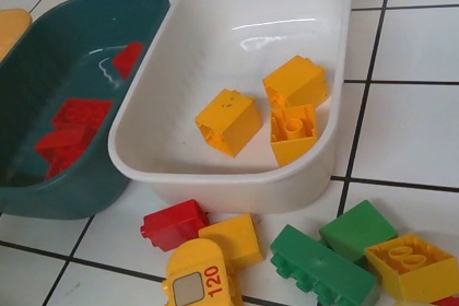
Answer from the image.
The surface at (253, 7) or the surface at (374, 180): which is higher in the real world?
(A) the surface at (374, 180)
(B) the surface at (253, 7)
(B)
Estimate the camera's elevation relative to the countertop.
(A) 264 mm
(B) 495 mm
(A)
